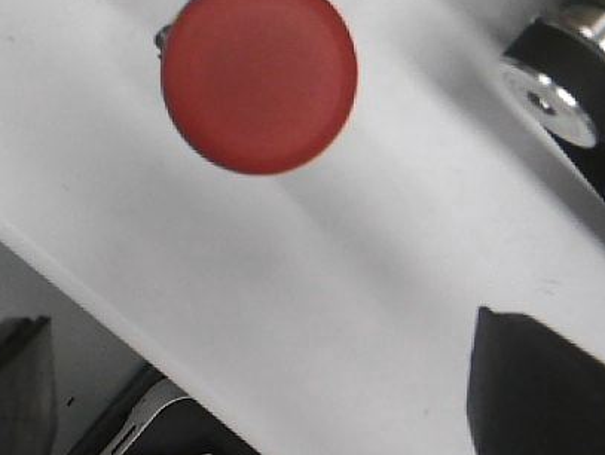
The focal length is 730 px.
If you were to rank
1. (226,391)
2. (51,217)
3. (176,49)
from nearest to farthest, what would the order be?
(176,49), (51,217), (226,391)

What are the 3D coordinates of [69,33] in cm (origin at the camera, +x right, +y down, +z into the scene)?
(-6.5, -5.4, 19.9)

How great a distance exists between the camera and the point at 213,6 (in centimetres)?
13.4

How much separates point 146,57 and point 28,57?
0.106 feet

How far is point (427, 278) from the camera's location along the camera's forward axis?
231 millimetres

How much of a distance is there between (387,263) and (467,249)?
26 mm

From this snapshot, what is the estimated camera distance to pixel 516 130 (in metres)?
0.225

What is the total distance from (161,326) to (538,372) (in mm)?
143

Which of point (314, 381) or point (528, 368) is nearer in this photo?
point (528, 368)

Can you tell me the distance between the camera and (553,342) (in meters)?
0.103

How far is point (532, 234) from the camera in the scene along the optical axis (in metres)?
0.233

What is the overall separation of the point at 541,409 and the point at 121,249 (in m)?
0.145

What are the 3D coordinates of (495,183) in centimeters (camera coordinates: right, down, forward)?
(5.9, -1.4, 22.8)

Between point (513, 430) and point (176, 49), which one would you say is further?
point (176, 49)

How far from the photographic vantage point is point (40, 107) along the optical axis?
0.664 ft

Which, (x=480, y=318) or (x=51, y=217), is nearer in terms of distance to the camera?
(x=480, y=318)

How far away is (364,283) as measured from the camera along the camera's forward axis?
0.750 ft

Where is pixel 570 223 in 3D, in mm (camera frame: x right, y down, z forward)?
(83, -1, 234)

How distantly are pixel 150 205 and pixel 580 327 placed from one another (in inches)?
5.62

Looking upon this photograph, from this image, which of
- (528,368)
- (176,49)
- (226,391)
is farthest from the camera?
(226,391)

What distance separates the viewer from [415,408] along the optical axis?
0.241 meters

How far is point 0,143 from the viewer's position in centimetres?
20.3
